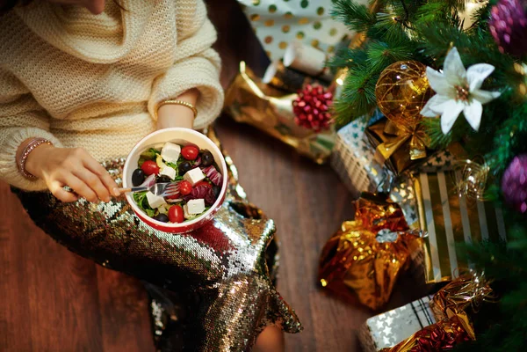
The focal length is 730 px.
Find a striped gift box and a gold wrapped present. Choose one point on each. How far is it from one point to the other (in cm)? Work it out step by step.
Striped gift box: pixel (451, 223), depth ≈ 140.0 cm
Gold wrapped present: pixel (369, 252), depth ≈ 153.5 cm
Difference in the image plane ≈ 15.4 cm
Depth difference = 153.5 - 140.0 = 13.5 cm
Total distance = √(difference in the image plane² + depth difference²) = √(15.4² + 13.5²) = 20.5 cm
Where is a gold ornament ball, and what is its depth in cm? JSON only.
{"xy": [403, 91], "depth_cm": 118.4}
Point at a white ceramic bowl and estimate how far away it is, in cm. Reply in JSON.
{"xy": [182, 141], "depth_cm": 124.4}
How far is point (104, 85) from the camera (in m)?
1.251
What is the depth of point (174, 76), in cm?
130.8
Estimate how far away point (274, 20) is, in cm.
168.0
